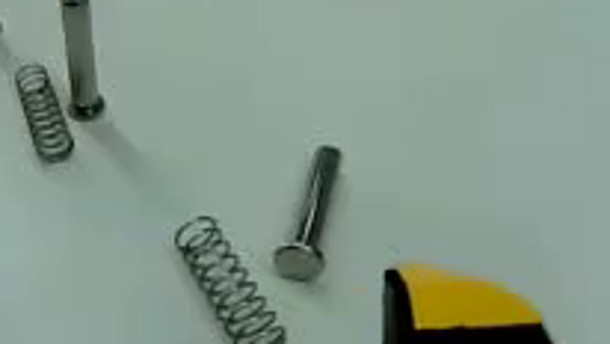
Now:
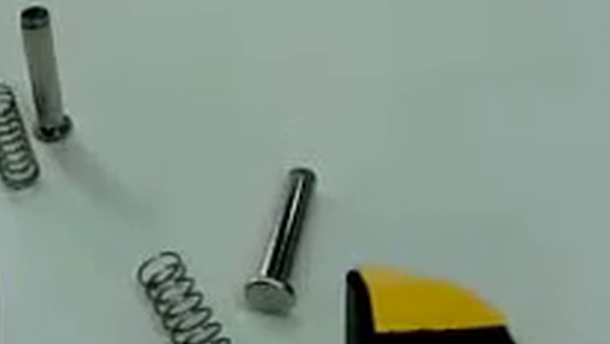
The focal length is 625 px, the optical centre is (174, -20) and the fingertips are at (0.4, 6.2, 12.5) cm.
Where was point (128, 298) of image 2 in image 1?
[165, 261]
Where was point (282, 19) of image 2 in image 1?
[306, 14]
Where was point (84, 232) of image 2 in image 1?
[117, 203]
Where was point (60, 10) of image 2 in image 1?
[91, 0]
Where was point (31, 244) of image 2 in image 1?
[64, 214]
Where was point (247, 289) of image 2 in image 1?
[277, 254]
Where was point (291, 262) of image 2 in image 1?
[319, 232]
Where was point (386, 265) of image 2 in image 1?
[422, 263]
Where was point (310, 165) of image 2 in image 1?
[337, 145]
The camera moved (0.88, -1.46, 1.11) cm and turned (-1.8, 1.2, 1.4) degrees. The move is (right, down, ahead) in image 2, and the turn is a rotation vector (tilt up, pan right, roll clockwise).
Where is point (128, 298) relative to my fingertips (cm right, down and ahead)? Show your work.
In image 1: (165, 261)
Lens distortion: too large to triangulate
Depth ≈ 18.7 cm
Right of the camera ≈ -1.5 cm
Down from the camera ≈ 10.4 cm
From the fingertips = (right, down, depth) - fingertips = (-1.5, 10.4, 18.7) - (0.4, 6.2, 12.5) = (-1.9, 4.2, 6.2) cm
Between the fingers? no
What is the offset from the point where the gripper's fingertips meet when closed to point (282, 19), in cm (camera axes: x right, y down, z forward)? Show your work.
In image 1: (306, 14)
Lens distortion: small
Corrected for the turn = (306, 14) rotated by (1.8, -1.2, -1.4) degrees = (293, -9)
Disparity in y = -9 - 19 = -28 px
Pixels from centre = -9 - (-20) = 11 px
Depth = (focal length × move down - pixels from centre × move ahead) / disparity = (625 × (-1.46) - 11 × 1.11) / (-28) = (-912.5 - 12.21) / (-28) = -924.71 / (-28) = 33.0 cm
Right of the camera = (x - centre x) × depth / focal length = (282 - 174) × 33.0 / 625 = 5.7 cm
Down from the camera = (y - centre y) × depth / focal length = (19 - (-20)) × 33.0 / 625 = 2.1 cm
From the fingertips = (right, down, depth) - fingertips = (5.7, 2.1, 33.0) - (0.4, 6.2, 12.5) = (5.3, -4.1, 20.5) cm
Between the fingers? no
